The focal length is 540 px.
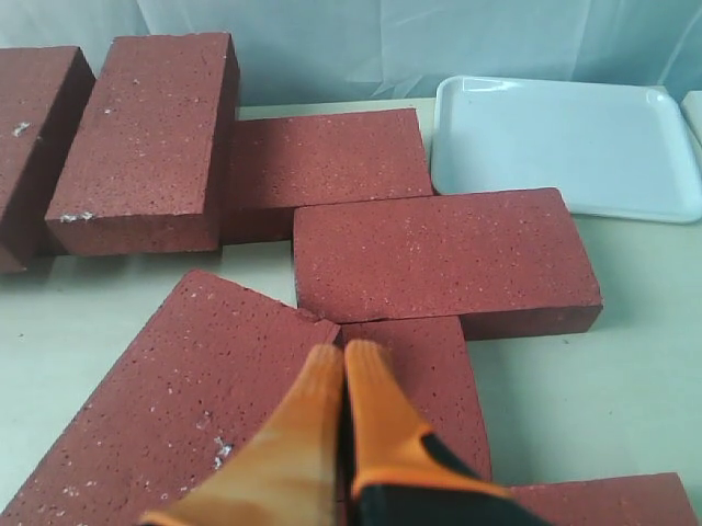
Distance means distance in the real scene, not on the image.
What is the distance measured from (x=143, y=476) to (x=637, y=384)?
360mm

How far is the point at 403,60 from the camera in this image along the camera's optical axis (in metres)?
0.622

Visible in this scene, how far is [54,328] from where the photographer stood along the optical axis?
1.544 ft

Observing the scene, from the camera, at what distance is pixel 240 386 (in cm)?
32.9

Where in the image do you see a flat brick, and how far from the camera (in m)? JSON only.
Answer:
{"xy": [445, 263], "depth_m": 0.434}

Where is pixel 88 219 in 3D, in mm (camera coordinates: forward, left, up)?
(412, 198, 15)

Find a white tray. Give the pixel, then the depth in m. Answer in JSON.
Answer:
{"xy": [564, 141], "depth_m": 0.578}

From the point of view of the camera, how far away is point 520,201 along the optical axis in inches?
18.52

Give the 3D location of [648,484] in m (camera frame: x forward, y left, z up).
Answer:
(0.336, -0.184, -0.151)

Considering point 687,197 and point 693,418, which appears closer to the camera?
point 693,418

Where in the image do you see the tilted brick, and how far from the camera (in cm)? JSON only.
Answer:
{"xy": [181, 406], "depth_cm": 32.4}

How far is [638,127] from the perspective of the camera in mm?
586

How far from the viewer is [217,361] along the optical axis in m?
0.340

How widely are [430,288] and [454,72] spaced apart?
0.325 m

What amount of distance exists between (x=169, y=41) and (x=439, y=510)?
566 mm

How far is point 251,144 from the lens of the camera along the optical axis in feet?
1.714

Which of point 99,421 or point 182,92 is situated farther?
point 182,92

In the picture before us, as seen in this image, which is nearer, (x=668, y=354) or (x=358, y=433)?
(x=358, y=433)

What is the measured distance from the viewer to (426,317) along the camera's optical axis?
0.409 metres

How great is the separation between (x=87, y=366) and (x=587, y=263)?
414 mm
